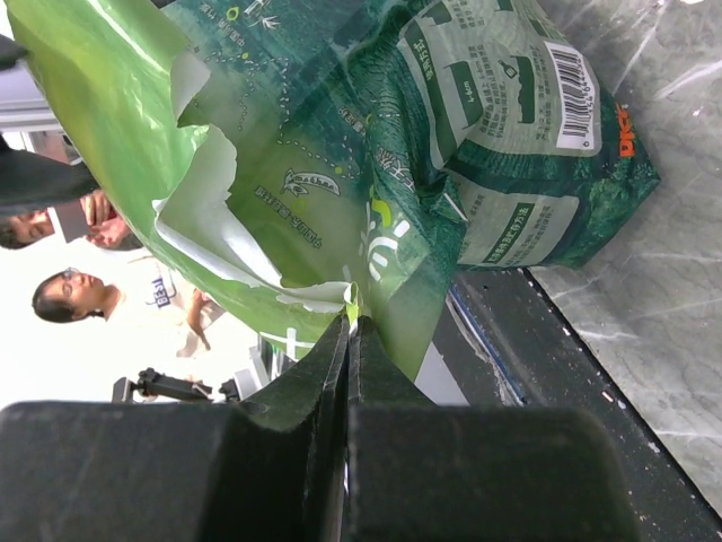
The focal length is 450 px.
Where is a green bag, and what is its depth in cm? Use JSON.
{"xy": [379, 146], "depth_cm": 14.2}
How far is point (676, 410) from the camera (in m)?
0.184
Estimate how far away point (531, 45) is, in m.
0.159
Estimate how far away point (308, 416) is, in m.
0.066
